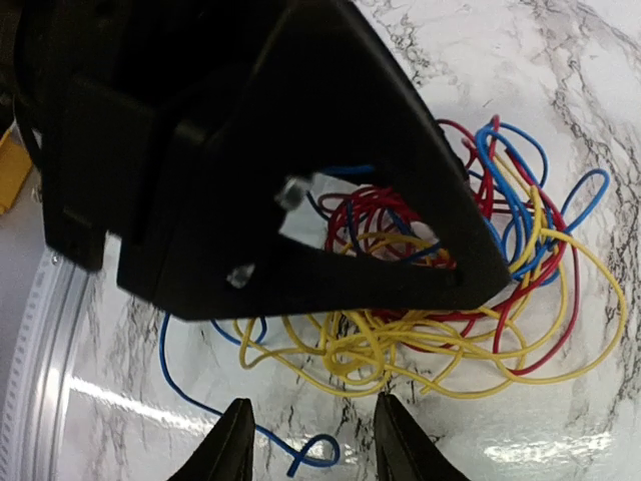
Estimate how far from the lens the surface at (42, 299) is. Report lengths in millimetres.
Roughly 243 millimetres.
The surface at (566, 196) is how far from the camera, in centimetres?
Somewhere near 12.1 centimetres.
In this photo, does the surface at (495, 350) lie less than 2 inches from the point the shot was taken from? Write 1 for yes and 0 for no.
0
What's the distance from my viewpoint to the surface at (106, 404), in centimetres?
16.1 centimetres.
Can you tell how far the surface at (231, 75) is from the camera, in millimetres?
The camera is 55 millimetres from the surface at (231, 75).
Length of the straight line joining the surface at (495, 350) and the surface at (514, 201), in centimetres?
Best guess: 4.9 centimetres.
